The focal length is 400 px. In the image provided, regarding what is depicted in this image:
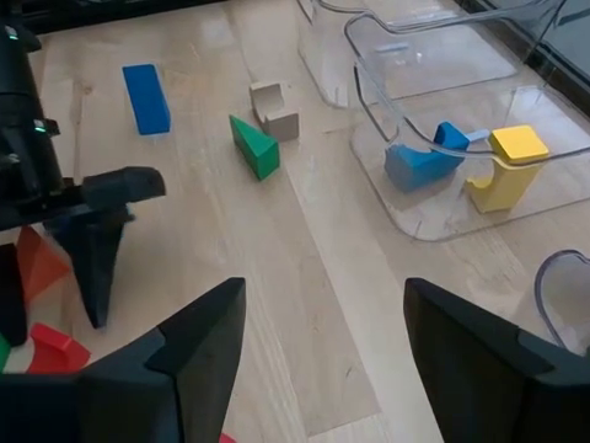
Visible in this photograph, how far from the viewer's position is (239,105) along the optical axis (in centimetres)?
42.1

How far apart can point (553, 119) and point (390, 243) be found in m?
0.225

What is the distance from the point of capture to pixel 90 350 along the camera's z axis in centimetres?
26.9

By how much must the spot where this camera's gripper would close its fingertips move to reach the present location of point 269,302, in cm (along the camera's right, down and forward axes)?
(-2.7, 3.9, 17.7)

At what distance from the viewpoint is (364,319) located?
276mm

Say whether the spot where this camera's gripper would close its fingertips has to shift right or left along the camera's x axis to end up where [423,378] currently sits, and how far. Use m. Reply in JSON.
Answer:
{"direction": "right", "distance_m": 0.021}

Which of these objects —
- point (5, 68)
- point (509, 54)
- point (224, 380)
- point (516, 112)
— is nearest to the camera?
point (224, 380)

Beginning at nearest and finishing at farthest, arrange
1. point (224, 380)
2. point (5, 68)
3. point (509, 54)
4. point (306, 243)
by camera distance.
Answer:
point (224, 380), point (5, 68), point (306, 243), point (509, 54)

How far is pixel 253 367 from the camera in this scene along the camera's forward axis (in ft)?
0.849

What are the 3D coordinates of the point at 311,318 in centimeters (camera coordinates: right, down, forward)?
(1.1, 6.7, 27.8)

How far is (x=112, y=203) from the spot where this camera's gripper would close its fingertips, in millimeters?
169

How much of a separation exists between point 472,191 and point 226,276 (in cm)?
21.1

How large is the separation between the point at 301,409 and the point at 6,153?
0.756 feet

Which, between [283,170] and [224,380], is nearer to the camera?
[224,380]

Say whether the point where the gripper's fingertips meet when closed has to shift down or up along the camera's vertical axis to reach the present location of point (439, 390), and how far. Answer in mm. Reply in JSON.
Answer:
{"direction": "down", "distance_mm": 18}

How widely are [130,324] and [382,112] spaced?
30.2 cm

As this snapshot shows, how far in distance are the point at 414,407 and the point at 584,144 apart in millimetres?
296

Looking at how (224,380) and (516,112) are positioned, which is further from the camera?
(516,112)

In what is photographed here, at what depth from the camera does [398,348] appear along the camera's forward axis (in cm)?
26.3

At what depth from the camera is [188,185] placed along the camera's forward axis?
0.356 meters

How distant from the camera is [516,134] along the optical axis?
286 mm

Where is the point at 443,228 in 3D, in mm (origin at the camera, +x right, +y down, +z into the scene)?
(117, 5, 319)

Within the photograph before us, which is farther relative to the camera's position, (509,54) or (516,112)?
(509,54)

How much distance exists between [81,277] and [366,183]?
232mm

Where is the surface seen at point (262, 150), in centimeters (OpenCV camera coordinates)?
(-2.8, -6.0, 33.9)

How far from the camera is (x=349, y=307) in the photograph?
0.925ft

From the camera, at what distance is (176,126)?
404mm
